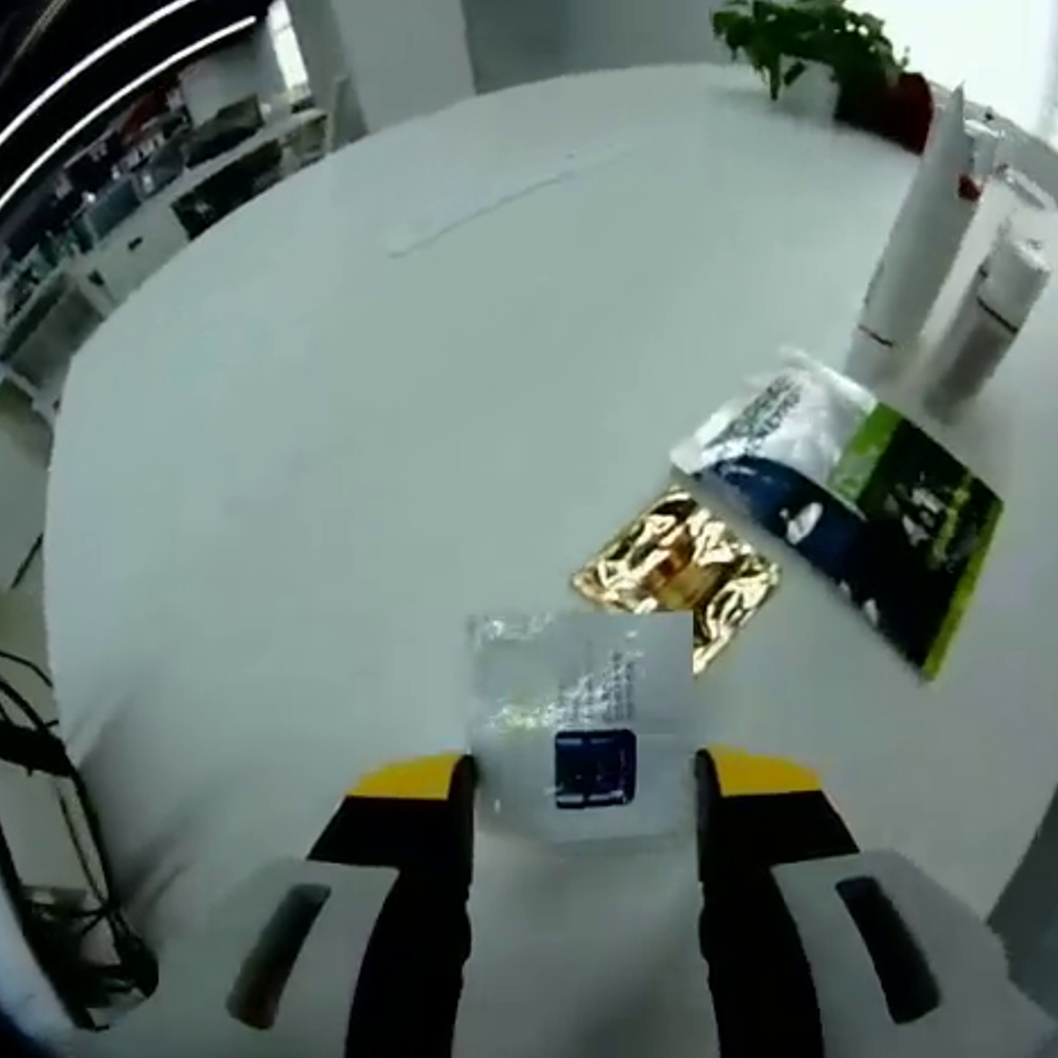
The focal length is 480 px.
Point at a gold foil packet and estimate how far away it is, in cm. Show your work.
Position in the image: (673, 560)
Edges: (622, 532), (737, 628)
Size in pixels = √((737 - 622)² + (628 - 532)²) = 150 px
Physical size ≈ 6.3 cm
Distance from the camera = focal length · physical size / size in pixels = 480 · 6.3 / 150 = 20.2 cm
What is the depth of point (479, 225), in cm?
34.7
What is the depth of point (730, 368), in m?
0.246
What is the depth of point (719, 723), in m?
0.167
